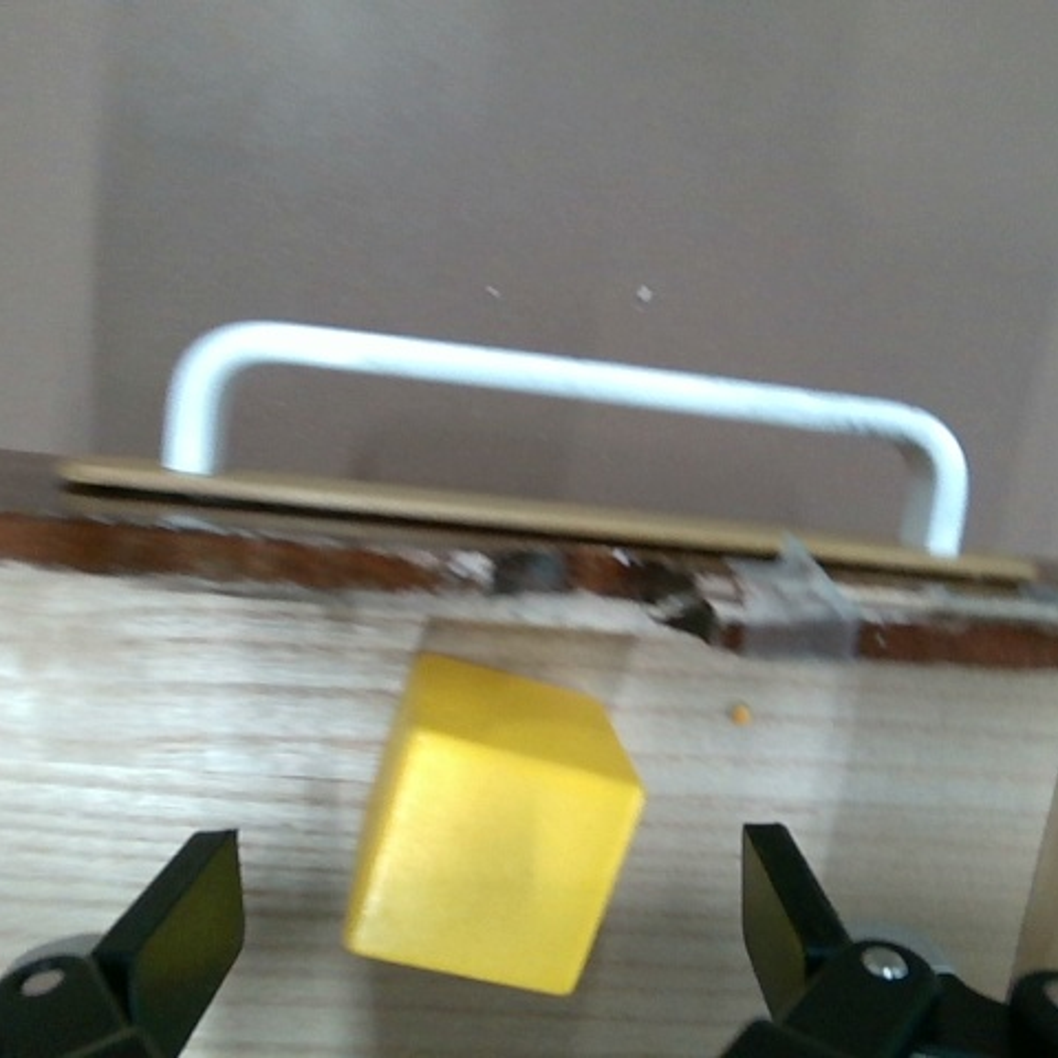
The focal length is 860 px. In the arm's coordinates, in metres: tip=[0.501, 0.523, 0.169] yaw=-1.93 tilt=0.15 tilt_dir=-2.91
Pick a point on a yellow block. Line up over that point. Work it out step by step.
Yellow block: pixel (510, 794)
Spot straight below the gripper: (490, 831)
Error right in the picture ≈ 0.004 m
Error up in the picture ≈ 0.008 m
Picture right, in the arm's axes = (cos(yaw), sin(yaw)) = (cos(-1.93), sin(-1.93)) = (-0.352, -0.936)
Picture up, in the arm's axes = (-sin(yaw), cos(yaw)) = (0.936, -0.352)
Move = error right × picture right + error up × picture up = 0.004 × (-0.352, -0.936) + 0.008 × (0.936, -0.352) = (0.006, -0.007) m
New position = tip + move = (0.501, 0.523) + (0.006, -0.007) = (0.507, 0.516) m
Length of the move = √(0.006² + (-0.007)²) = 0.009 m
Lined up before moving (within 0.02 m)? 0.009 < 0.02, so yes
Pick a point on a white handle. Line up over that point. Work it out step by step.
White handle: pixel (935, 505)
Spot straight below the gripper: (490, 831)
Error right in the picture ≈ 0.099 m
Error up in the picture ≈ 0.058 m
Picture right, in the arm's axes = (cos(yaw), sin(yaw)) = (cos(-1.93), sin(-1.93)) = (-0.352, -0.936)
Picture up, in the arm's axes = (-sin(yaw), cos(yaw)) = (0.936, -0.352)
Move = error right × picture right + error up × picture up = 0.099 × (-0.352, -0.936) + 0.058 × (0.936, -0.352) = (0.019, -0.113) m
New position = tip + move = (0.501, 0.523) + (0.019, -0.113) = (0.520, 0.410) m
Length of the move = √(0.019² + (-0.113)²) = 0.115 m
Lined up before moving (within 0.02 m)? 0.115 ≥ 0.02, so no
